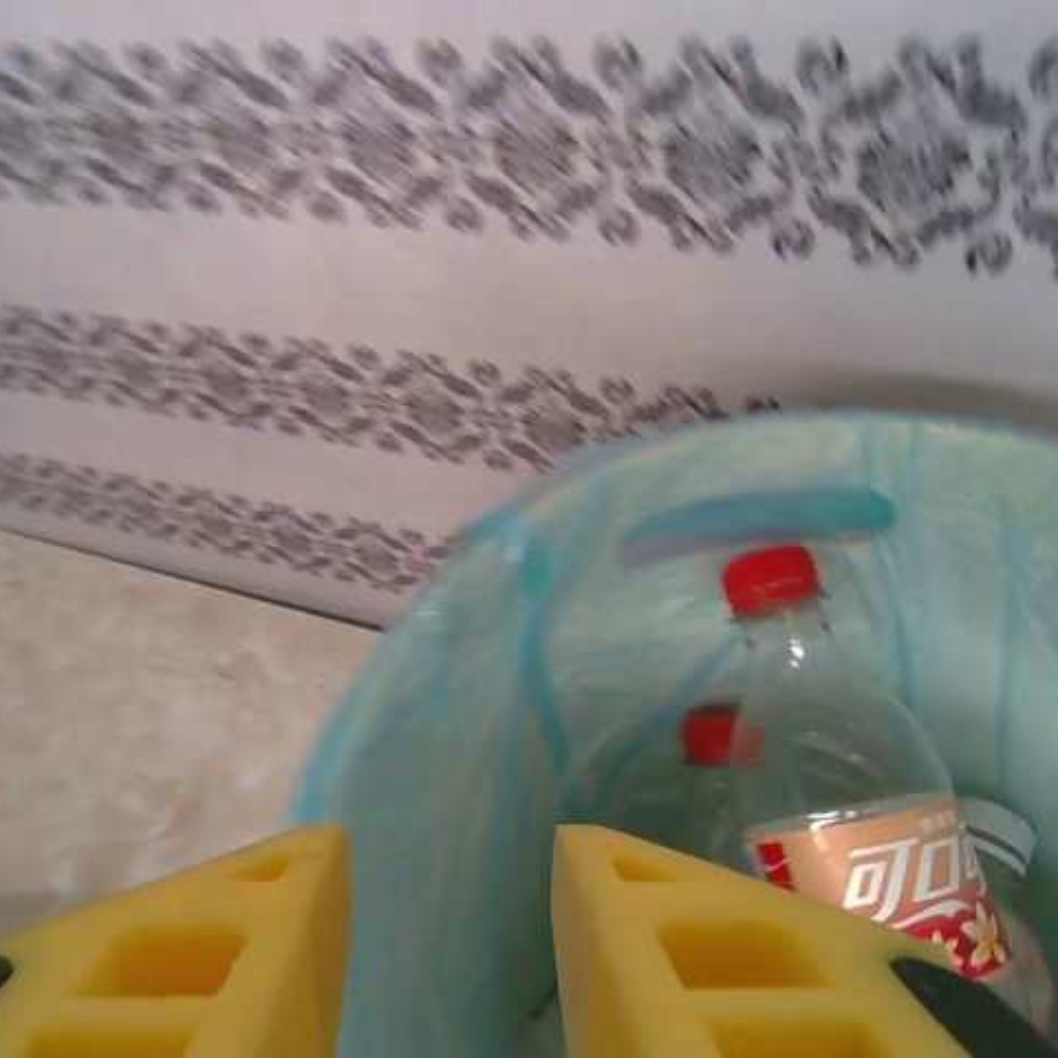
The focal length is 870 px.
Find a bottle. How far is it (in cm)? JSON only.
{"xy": [840, 803], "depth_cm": 25.6}
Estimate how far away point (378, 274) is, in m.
0.368
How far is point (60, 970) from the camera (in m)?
0.062
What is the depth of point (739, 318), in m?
0.323
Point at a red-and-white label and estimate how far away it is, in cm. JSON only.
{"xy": [900, 869], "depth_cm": 23.3}
